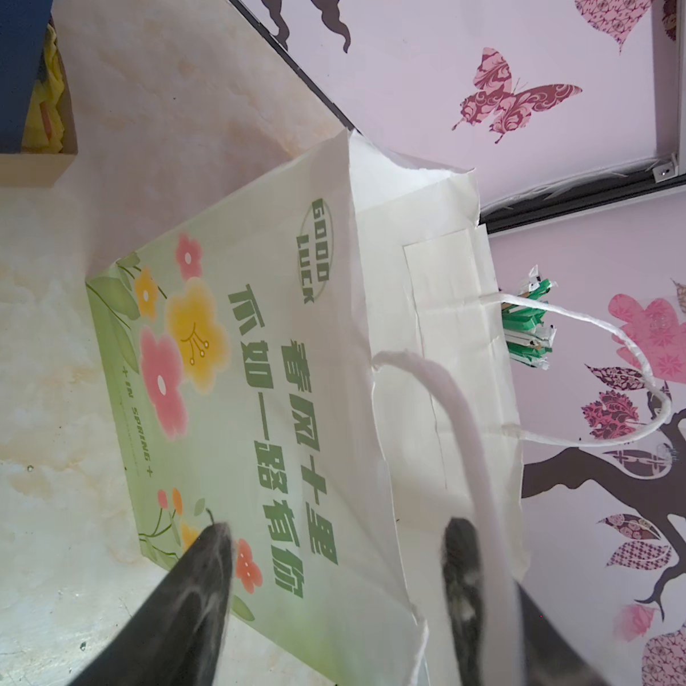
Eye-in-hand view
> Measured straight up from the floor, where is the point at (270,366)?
Its height is 20.0 cm.
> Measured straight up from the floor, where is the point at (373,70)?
It's 5.5 cm up.
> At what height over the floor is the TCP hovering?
I'd estimate 26.3 cm.
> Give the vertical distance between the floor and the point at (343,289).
It's 24.9 cm up.
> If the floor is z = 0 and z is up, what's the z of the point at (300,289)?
It's 22.7 cm up.
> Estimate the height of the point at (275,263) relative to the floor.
It's 21.4 cm up.
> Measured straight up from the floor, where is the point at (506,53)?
It's 21.7 cm up.
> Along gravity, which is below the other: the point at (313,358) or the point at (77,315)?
It's the point at (77,315).
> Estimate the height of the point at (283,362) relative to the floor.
Its height is 20.9 cm.
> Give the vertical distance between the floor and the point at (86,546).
It's 0.0 cm up.
